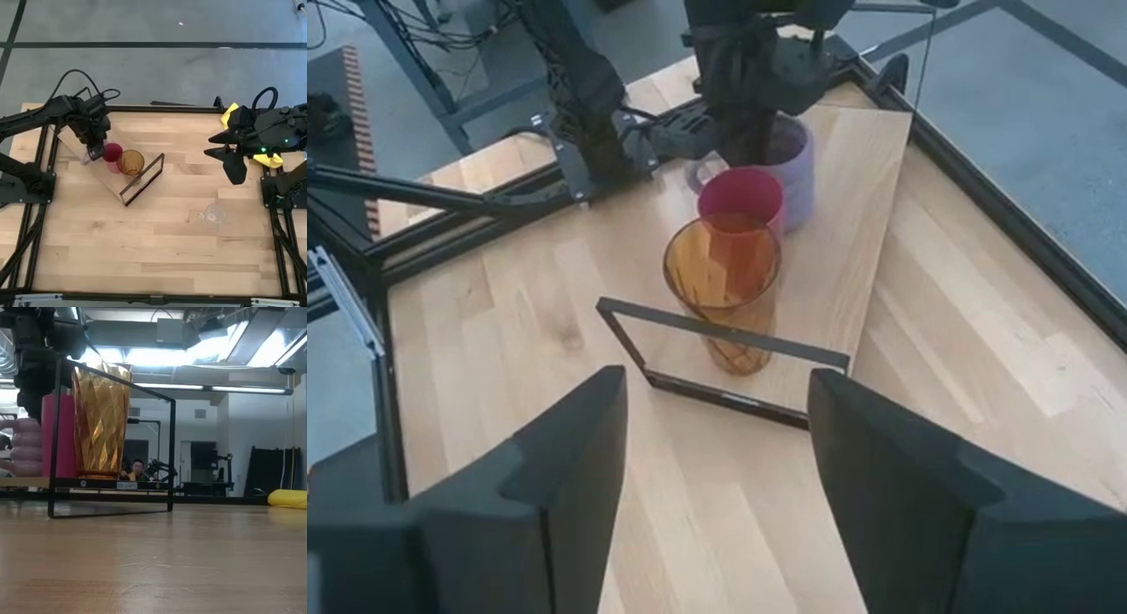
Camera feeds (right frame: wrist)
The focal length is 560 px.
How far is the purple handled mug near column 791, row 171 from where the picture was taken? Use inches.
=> 21.3
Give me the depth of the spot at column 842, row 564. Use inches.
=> 19.4
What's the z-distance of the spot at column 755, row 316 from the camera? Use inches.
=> 17.7
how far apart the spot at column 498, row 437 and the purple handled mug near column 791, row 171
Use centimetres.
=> 41.9
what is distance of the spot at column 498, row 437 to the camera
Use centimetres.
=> 59.9
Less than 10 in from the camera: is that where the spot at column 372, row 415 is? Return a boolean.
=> False
